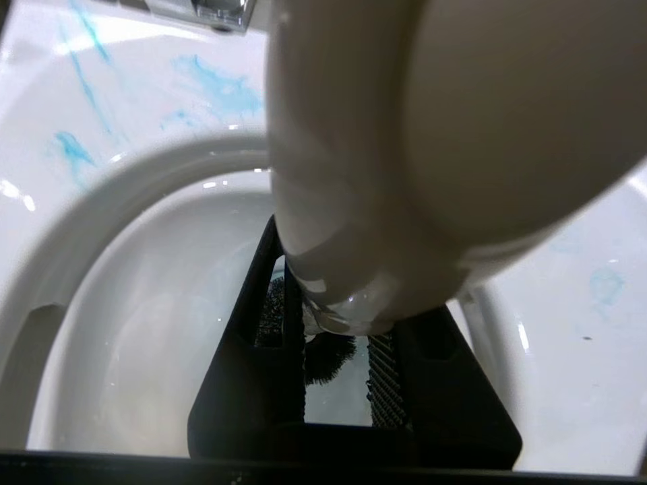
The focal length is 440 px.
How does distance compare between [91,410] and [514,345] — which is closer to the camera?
[514,345]

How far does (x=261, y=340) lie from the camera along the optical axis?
0.085m

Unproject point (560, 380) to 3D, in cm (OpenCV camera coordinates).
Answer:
(11.8, 6.9, 22.7)

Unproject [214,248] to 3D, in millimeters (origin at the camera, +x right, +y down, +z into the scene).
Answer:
(-89, 4, 347)

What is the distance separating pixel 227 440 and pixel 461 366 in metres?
0.045

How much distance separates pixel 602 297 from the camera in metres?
0.229

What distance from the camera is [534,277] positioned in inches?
8.98

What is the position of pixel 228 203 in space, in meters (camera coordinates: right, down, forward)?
(-0.071, -0.029, 0.322)

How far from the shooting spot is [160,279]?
33.0 cm

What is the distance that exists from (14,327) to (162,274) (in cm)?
10.8

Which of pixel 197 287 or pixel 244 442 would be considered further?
pixel 197 287

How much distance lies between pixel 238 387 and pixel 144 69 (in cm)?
22.7

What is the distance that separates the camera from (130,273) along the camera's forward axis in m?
0.308

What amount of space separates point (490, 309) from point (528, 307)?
0.057ft

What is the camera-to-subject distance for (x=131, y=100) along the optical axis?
0.239m

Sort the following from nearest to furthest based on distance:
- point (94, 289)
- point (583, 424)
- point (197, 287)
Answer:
point (583, 424) → point (94, 289) → point (197, 287)

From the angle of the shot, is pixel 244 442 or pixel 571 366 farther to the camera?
pixel 571 366

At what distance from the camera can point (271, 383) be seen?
0.075 meters

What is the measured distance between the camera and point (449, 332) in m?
0.093

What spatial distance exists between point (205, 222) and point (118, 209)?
0.246 feet

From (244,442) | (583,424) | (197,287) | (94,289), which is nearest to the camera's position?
(244,442)

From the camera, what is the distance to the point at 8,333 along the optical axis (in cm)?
23.7

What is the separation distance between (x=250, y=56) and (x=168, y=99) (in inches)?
2.04
